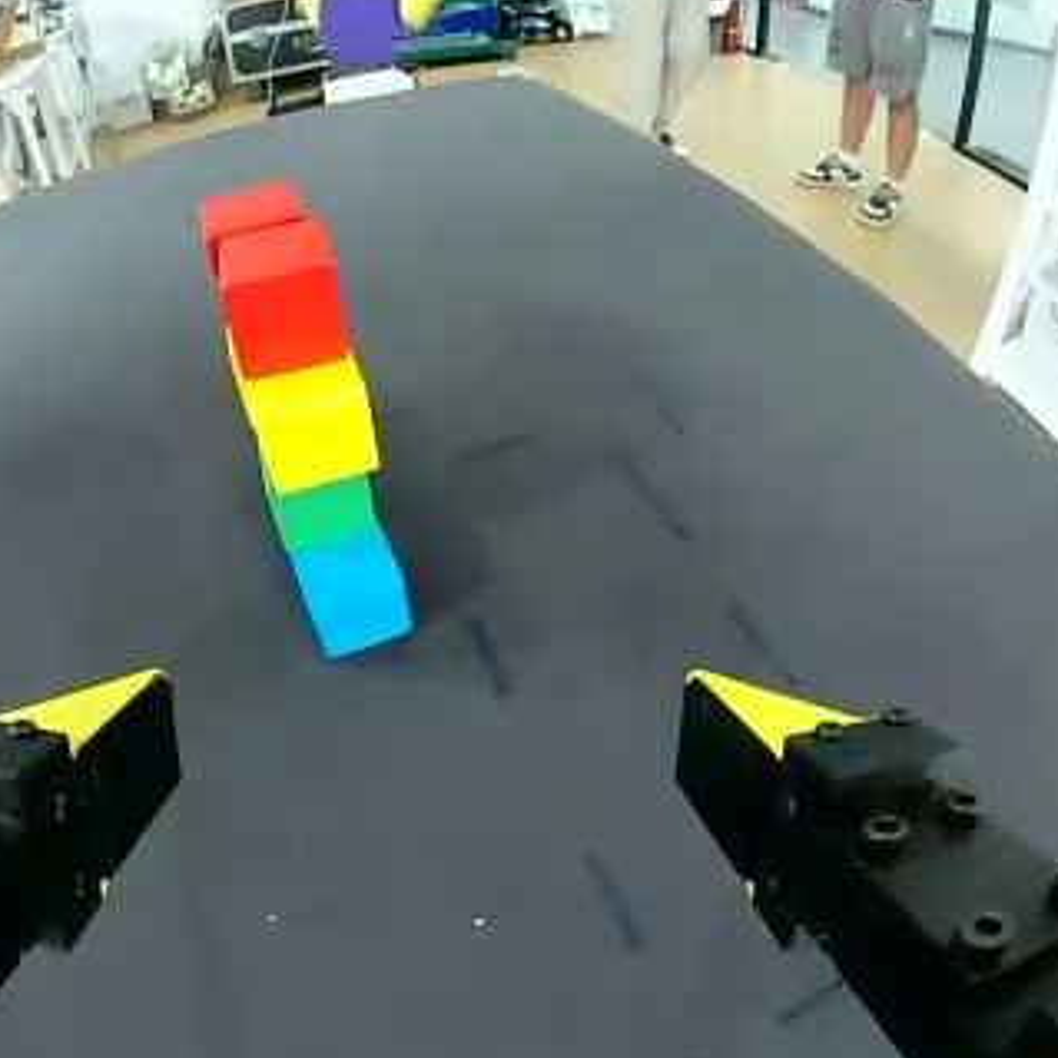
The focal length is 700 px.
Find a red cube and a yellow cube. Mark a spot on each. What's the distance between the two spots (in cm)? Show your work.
Red cube: at (280, 286), depth ≈ 17.0 cm
Yellow cube: at (316, 436), depth ≈ 18.3 cm
Gap in the image plane ≈ 3.8 cm
Depth gap = 18.3 - 17.0 = 1.3 cm
Distance = √(gap in the image plane² + depth gap²) = √(3.8² + 1.3²) = 4.0 cm
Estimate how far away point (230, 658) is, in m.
0.22
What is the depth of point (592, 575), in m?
0.23
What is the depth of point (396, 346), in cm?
34.0
